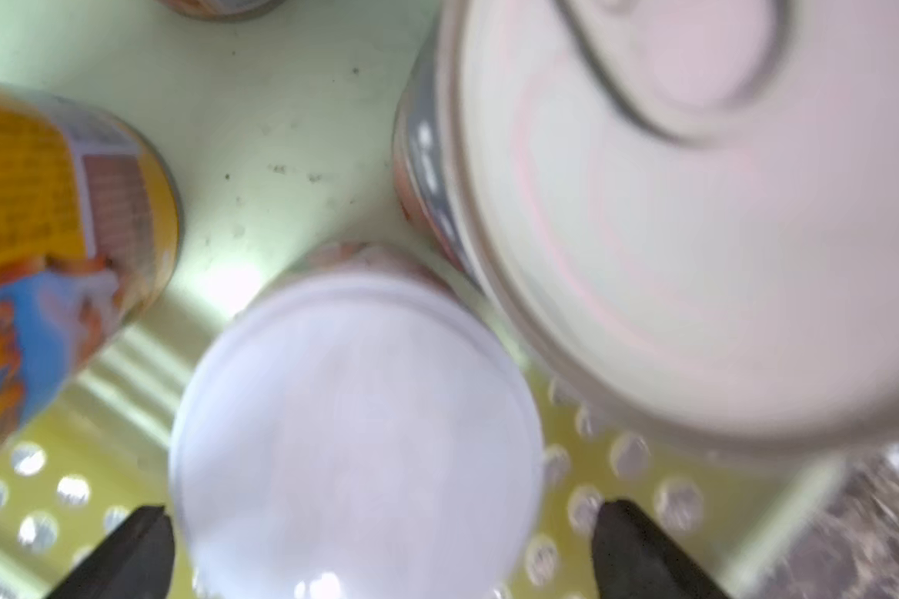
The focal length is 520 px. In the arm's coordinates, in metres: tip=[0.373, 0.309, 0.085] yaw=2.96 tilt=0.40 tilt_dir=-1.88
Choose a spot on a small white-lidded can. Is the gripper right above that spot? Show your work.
Small white-lidded can: at (355, 453)
Going straight down, the gripper lands at: (380, 536)
Offset right in the picture ~ -0.005 m
Offset up in the picture ~ 0.016 m
Picture right, in the arm's axes = (cos(yaw), sin(yaw)) = (cos(2.96), sin(2.96)) = (-0.984, 0.181)
Picture up, in the arm's axes = (-sin(yaw), cos(yaw)) = (-0.181, -0.984)
Move = offset right * picture right + offset up * picture up = -0.005 * (-0.984, 0.181) + 0.016 * (-0.181, -0.984) = (0.002, -0.017) m
Goal = tip + move = (0.373, 0.309) + (0.002, -0.017) = (0.375, 0.292) m
Length of the move = sqrt(0.002**2 + (-0.017)**2) = 0.017 m
Lined up (within 0.02 m)? 0.017 < 0.02, so yes
